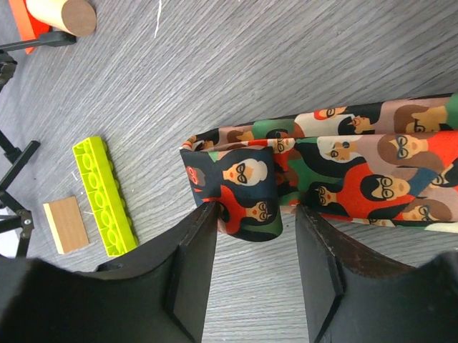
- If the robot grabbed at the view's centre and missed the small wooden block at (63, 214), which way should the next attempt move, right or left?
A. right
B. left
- B
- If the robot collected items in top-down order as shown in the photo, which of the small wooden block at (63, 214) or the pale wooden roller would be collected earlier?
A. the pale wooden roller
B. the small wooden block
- A
